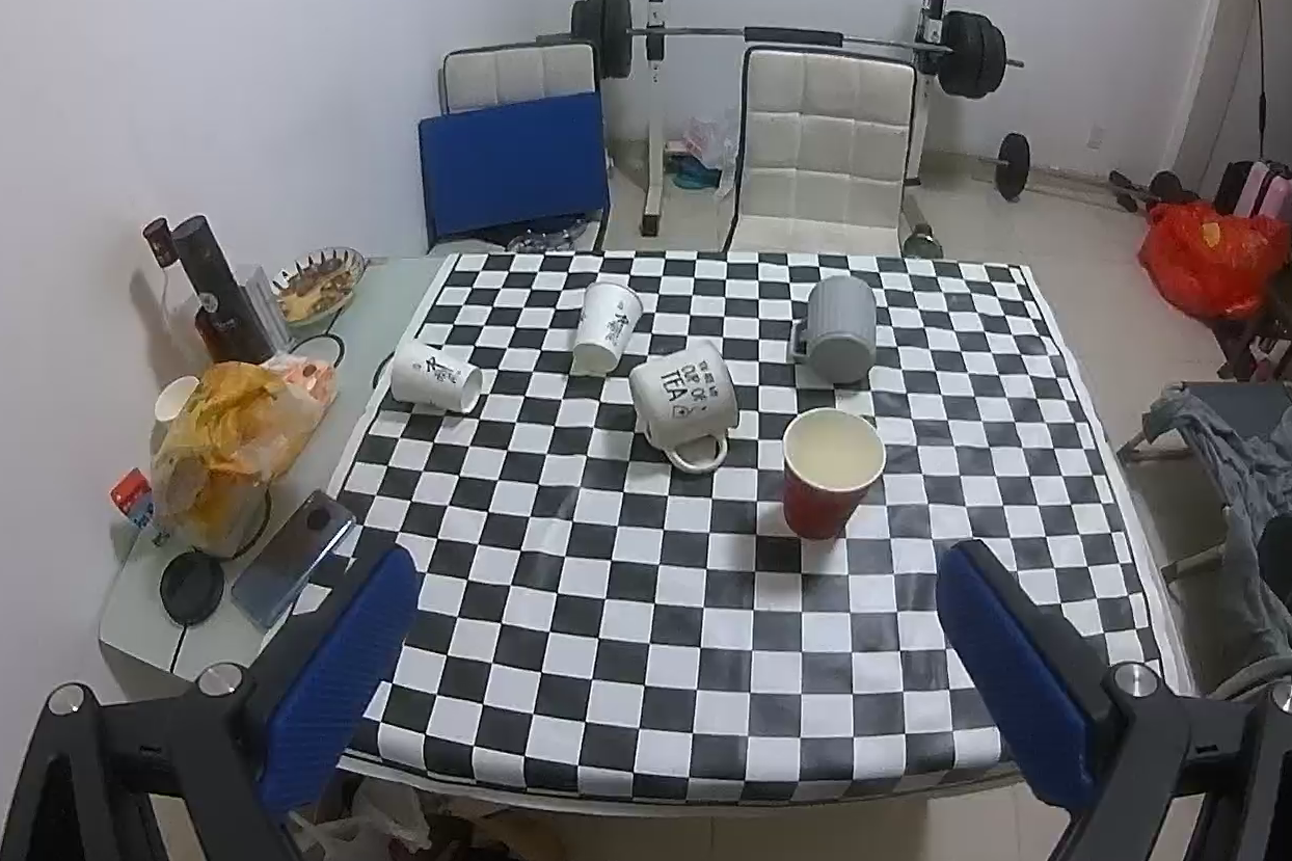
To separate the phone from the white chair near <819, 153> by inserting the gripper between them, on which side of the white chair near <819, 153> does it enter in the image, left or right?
left
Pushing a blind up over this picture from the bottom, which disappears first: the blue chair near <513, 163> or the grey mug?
the grey mug
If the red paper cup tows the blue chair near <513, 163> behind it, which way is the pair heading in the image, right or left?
right
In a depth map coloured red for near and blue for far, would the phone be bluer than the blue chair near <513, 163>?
no
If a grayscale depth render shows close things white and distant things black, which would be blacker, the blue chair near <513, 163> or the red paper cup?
the blue chair
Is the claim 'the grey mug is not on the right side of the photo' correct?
no
